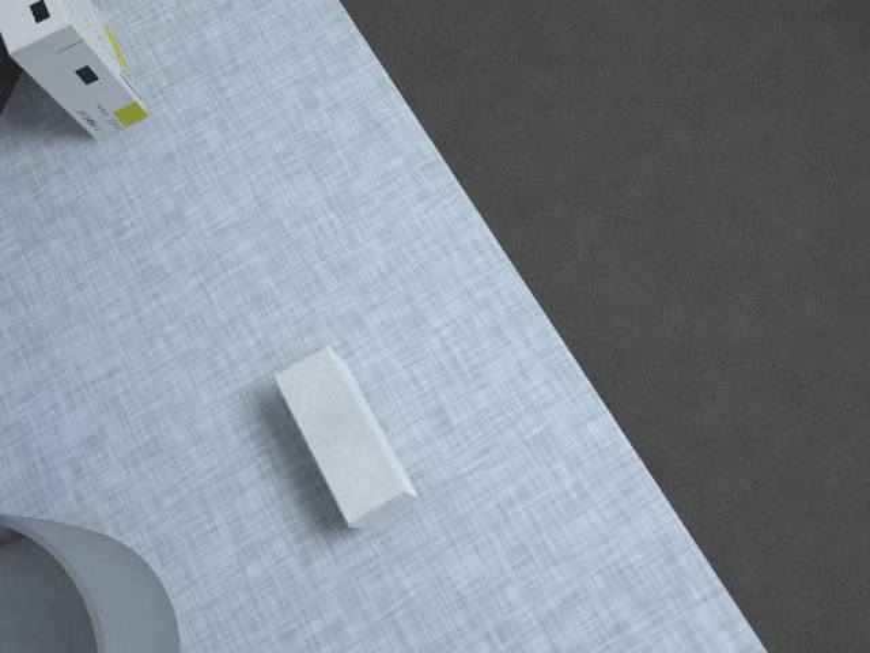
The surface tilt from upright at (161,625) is 6 deg.
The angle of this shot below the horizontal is 73 deg.
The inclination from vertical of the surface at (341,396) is 90 deg.
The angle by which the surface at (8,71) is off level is 90 deg.
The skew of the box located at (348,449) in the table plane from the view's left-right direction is 61 deg.
